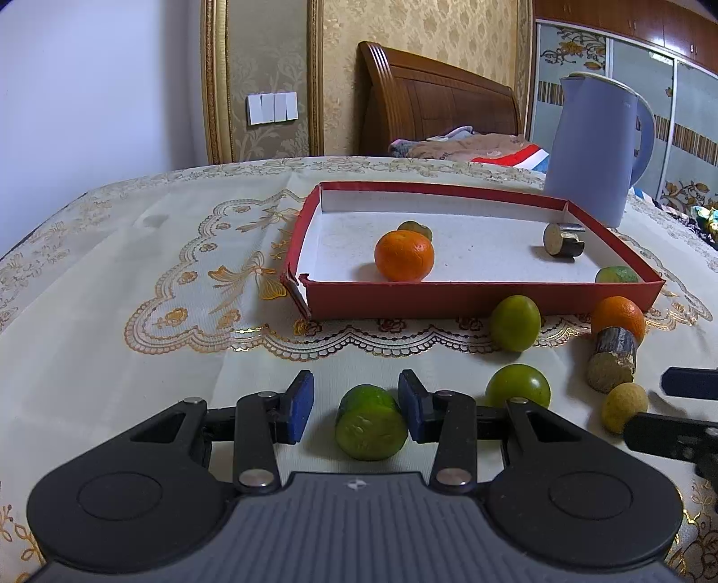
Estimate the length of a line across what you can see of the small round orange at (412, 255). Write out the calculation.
Physical size ~ 4.3 cm
Opposite edges: (374, 255), (434, 255)
Size in pixels = 434 - 374 = 60 px
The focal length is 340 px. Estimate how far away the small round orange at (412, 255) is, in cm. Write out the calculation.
Depth = focal length * physical size / size in pixels = 340 * 4.3 / 60 = 24.4 cm
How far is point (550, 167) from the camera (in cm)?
44.7
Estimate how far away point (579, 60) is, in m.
2.188
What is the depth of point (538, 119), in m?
2.869
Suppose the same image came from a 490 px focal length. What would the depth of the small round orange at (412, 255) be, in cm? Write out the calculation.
Depth = focal length * physical size / size in pixels = 490 * 4.3 / 60 = 35.1 cm
